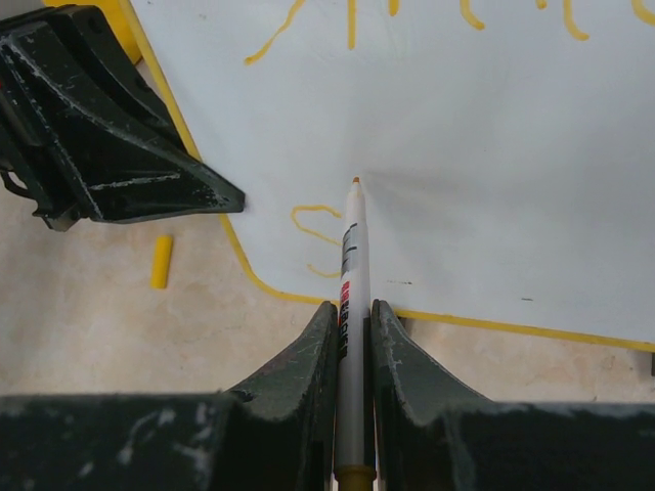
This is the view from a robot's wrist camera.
Operator: Along the viewing direction, how far away is the marker at pixel (353, 266)? No need to be exact. Don't use digits.
Robot: Fifteen centimetres
Operator: Check the photo: how much farther is the spot at (182, 318) than the spot at (618, 238)? No need to be exact. Don't use digits.
Robot: Seventeen centimetres
Operator: Find the depth of the spot at (154, 313). No need to be exact. Don't use digits.
Robot: Thirty-six centimetres
